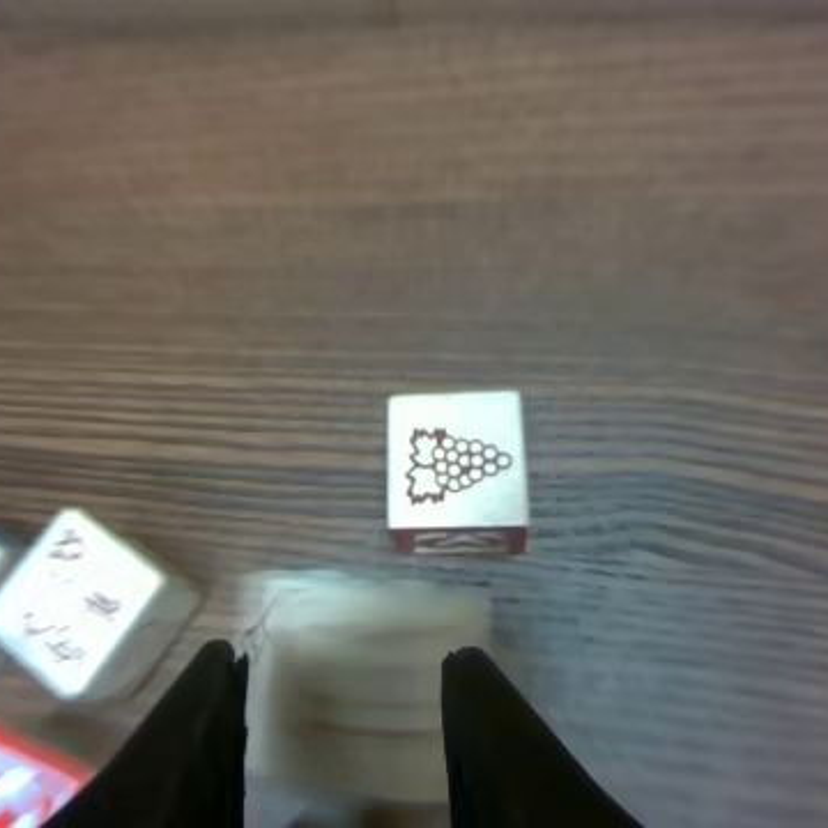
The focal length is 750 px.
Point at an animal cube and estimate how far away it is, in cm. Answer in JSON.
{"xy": [93, 606], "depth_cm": 16.0}
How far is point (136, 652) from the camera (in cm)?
16.7
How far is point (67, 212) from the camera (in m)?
0.241
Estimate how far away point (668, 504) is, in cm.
18.1
